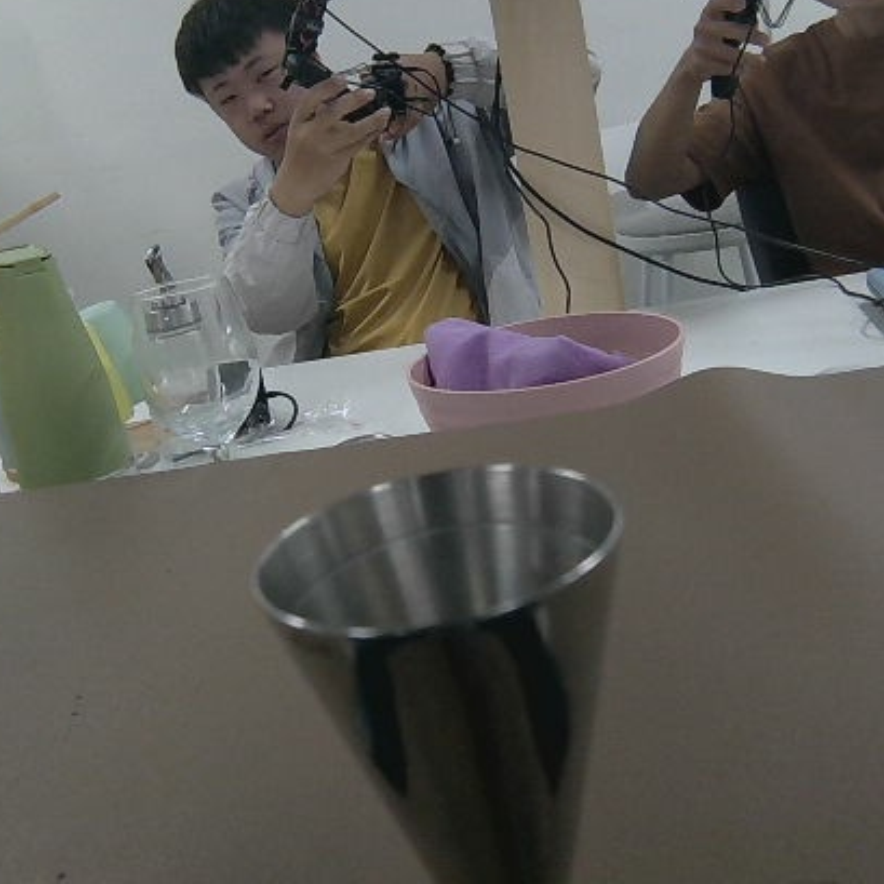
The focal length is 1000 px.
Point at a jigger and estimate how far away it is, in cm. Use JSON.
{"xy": [502, 569], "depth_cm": 15.0}
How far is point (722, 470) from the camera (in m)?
0.426
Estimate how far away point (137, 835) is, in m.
0.265
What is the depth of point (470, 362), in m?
0.717
